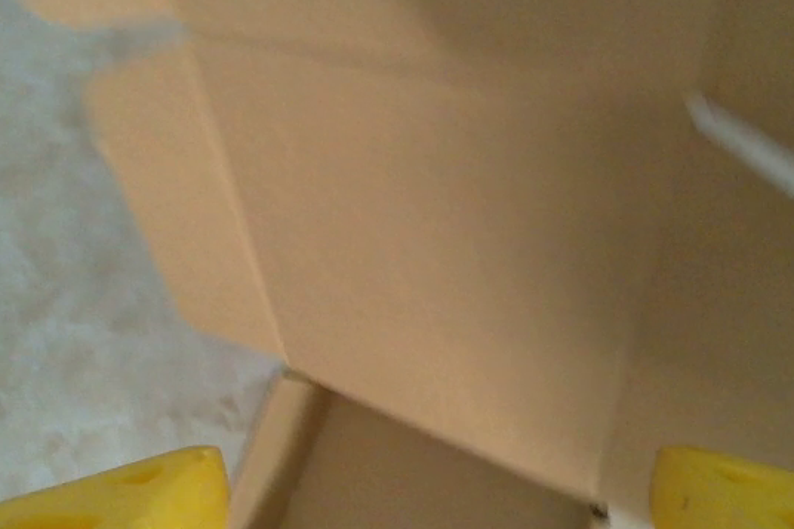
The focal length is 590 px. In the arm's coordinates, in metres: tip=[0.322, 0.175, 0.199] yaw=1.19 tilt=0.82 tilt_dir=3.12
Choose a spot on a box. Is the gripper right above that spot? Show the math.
Box: at (416, 174)
Spot straight below the gripper: (556, 454)
Offset right in the image: about -0.021 m
Offset up in the image: about 0.074 m
Image right, in the arm's axes = (cos(yaw), sin(yaw)) = (cos(1.19), sin(1.19)) = (0.372, 0.928)
Image up, in the arm's axes = (-sin(yaw), cos(yaw)) = (-0.928, 0.372)
Move = offset right * image right + offset up * image up = -0.021 * (0.372, 0.928) + 0.074 * (-0.928, 0.372) = (-0.076, 0.008) m
Target = tip + move = (0.322, 0.175) + (-0.076, 0.008) = (0.246, 0.183) m
Length of the move = sqrt((-0.076)^2 + 0.008^2) = 0.076 m
Lined up (within 0.02 m)? 0.076 >= 0.02, so no
